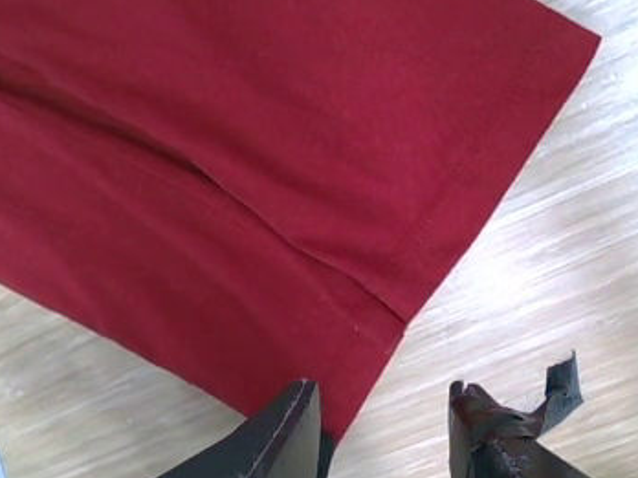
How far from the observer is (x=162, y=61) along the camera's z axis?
32.9 centimetres

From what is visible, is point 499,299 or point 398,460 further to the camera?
point 398,460

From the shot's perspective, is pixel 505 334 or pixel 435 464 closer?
pixel 505 334

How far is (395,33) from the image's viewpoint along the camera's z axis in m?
0.306

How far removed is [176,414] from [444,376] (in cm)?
14.7

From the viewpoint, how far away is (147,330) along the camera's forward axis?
0.375 metres

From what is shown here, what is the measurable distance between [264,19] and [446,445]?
0.227 m

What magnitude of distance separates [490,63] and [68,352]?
0.853 feet

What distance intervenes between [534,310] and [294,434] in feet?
0.814

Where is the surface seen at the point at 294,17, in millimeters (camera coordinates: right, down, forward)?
(-10, -92, 312)

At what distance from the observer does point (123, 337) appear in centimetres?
37.8

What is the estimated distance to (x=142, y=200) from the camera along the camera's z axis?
352mm

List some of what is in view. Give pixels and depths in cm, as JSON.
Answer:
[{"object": "dark red t-shirt", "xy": [171, 107], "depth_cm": 33.5}]

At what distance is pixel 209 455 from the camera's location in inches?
3.90

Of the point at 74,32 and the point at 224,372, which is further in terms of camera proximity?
the point at 224,372

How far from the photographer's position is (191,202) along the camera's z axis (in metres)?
0.349

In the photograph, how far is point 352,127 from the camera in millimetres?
322

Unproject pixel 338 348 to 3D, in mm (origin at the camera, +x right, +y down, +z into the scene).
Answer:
(10, 55, 358)
